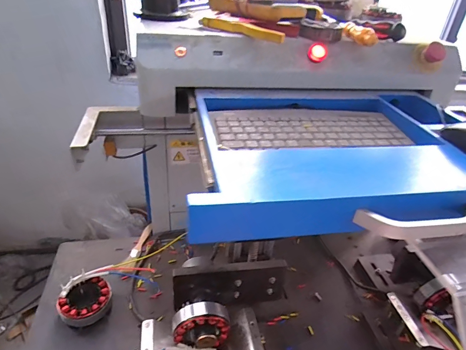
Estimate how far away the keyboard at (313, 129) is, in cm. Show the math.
Endpoints: (214, 130), (396, 126)
Physical span ~ 27.3 cm
Span in the image = sqrt((396 - 214)**2 + (130 - 126)**2) = 182 px
Focal length ~ 330 px
Distance = focal length * physical span / span in the image = 330 * 27.3 / 182 = 49.5 cm
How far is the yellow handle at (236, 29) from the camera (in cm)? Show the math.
Endpoints: (199, 19), (284, 37)
Physical span ~ 14.6 cm
Span in the image = sqrt((284 - 199)**2 + (37 - 19)**2) = 87 px
Distance = focal length * physical span / span in the image = 330 * 14.6 / 87 = 55.4 cm
